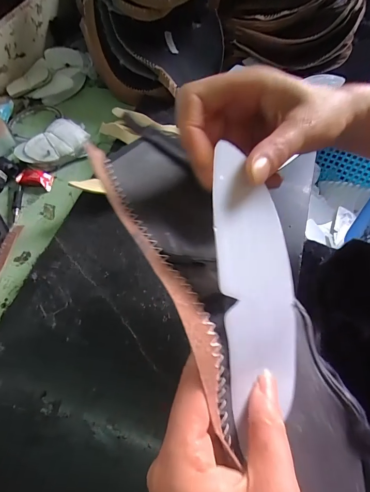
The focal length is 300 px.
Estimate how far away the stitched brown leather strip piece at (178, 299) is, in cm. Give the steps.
Endpoints: (95, 145), (243, 470)
Actual span ~ 20.6 cm
Span in the image = sqrt((243 - 95)**2 + (470 - 145)**2) = 357 px
Distance = focal length * actual span / span in the image = 300 * 20.6 / 357 = 17.3 cm
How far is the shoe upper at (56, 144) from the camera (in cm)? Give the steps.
Endpoints: (26, 162), (81, 126)
Actual span ~ 10.0 cm
Span in the image = sqrt((81 - 26)**2 + (162 - 126)**2) = 66 px
Distance = focal length * actual span / span in the image = 300 * 10.0 / 66 = 45.5 cm
